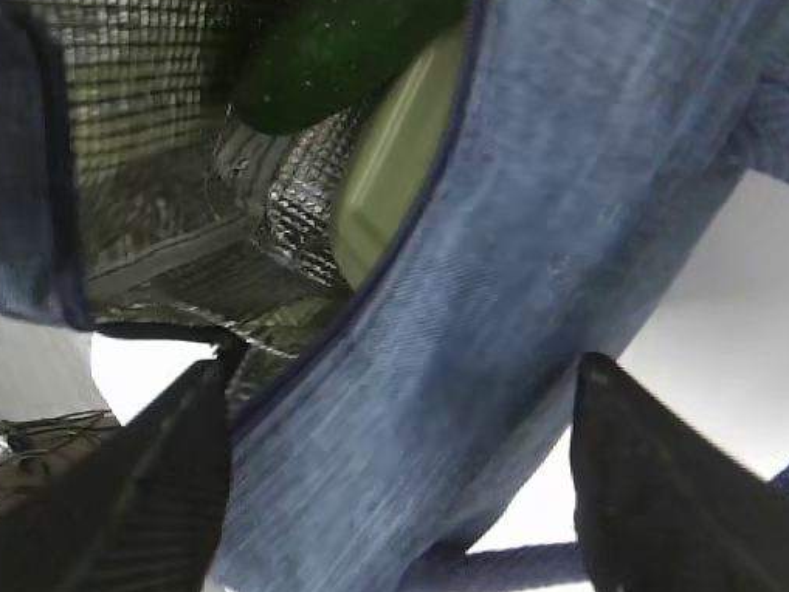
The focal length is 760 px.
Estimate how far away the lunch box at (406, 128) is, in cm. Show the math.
True size ~ 9.5 cm
Endpoints: (338, 266), (459, 23)
Apparent size = sqrt((459 - 338)**2 + (266 - 23)**2) = 271 px
Distance = focal length * true size / apparent size = 760 * 9.5 / 271 = 26.6 cm
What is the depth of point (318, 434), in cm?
12.9
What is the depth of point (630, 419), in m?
0.095
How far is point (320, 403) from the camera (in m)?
0.129
